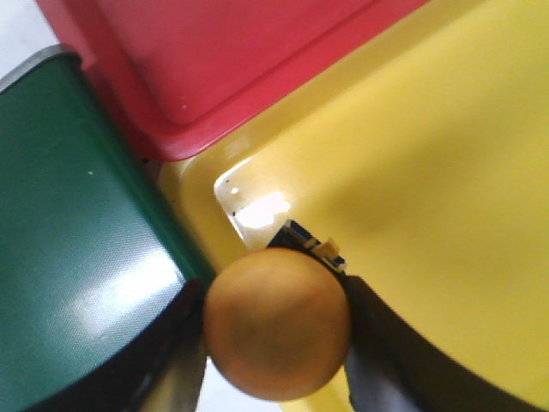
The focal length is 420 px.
Operator: Point (442, 390) is less than 0.1 metres from camera, true? (yes/no)
Robot: yes
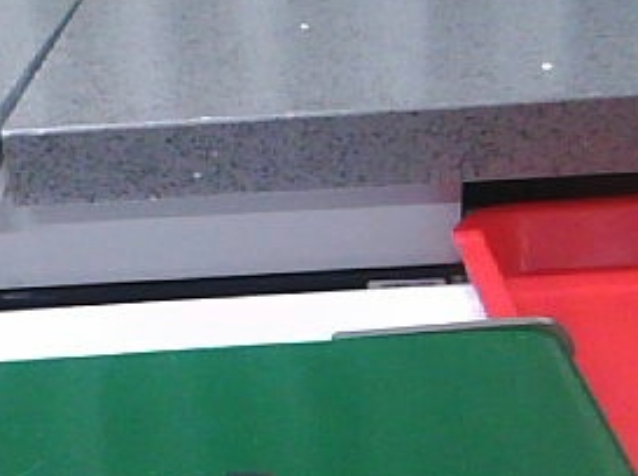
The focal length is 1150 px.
Operator: Point (475, 411) is less than 0.6 metres from camera, true? (yes/no)
Robot: yes
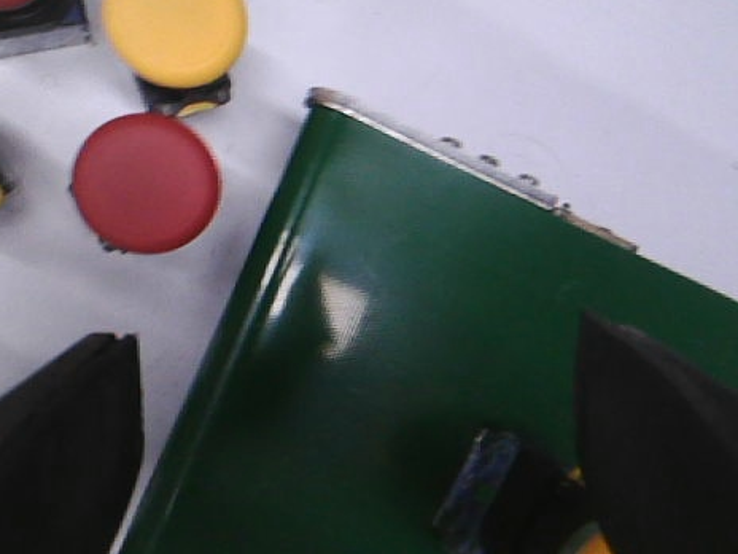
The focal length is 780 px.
Operator: Point (493, 500) is less than 0.34 metres from camera, true? (yes/no)
Robot: yes
